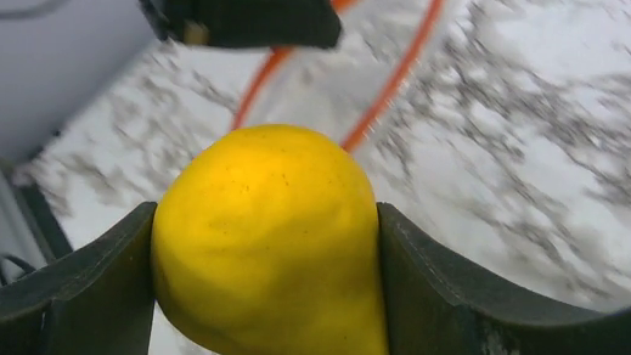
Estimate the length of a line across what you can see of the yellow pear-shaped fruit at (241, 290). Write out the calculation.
Actual size ≈ 5.8 cm
Edges: (158, 299), (379, 277)
Size in pixels = sqrt((379 - 158)^2 + (299 - 277)^2) = 222 px
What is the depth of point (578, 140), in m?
0.375
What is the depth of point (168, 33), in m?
0.179
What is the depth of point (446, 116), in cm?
42.5
